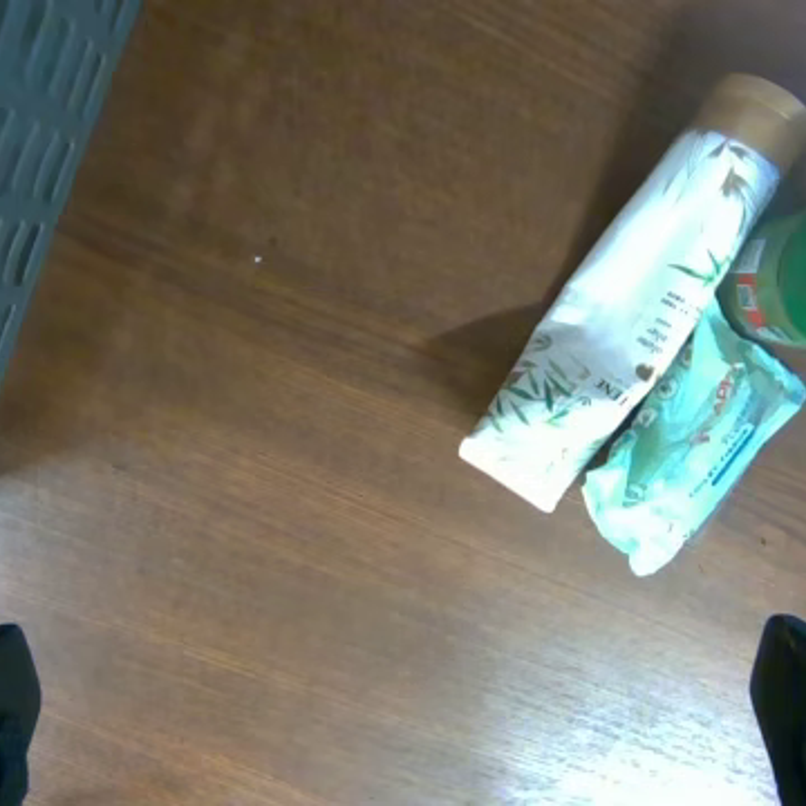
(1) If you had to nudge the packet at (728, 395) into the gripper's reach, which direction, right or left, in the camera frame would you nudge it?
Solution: left
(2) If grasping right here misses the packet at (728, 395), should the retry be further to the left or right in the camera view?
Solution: right
